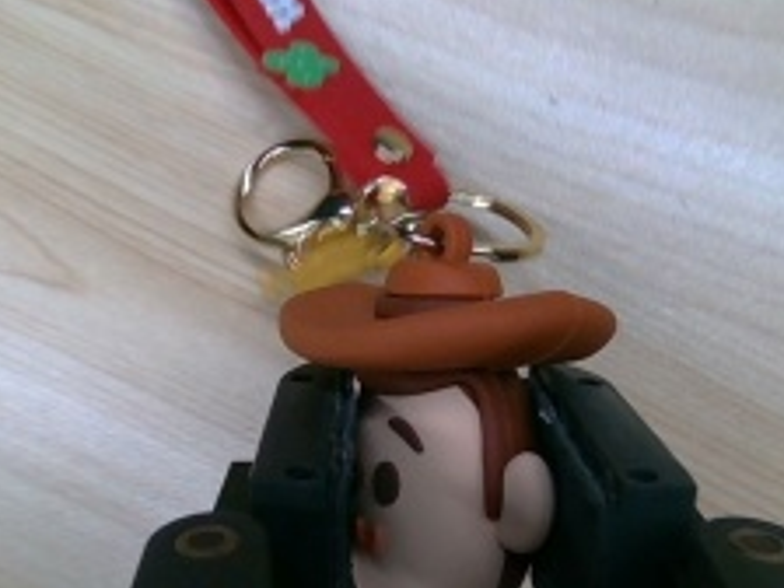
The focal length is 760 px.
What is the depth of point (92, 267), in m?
0.16
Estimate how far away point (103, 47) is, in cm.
15.4
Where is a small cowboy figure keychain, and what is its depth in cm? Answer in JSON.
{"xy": [435, 337], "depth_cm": 8.8}
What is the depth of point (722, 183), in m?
0.15
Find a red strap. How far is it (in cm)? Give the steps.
Location: (355, 106)
Opposite edges: (298, 106), (353, 63)
Size in pixels = sqrt((353 - 298)^2 + (106 - 63)^2) = 70 px
Physical size: about 1.2 cm
Depth = focal length * physical size / size in pixels = 760 * 1.2 / 70 = 13.0 cm
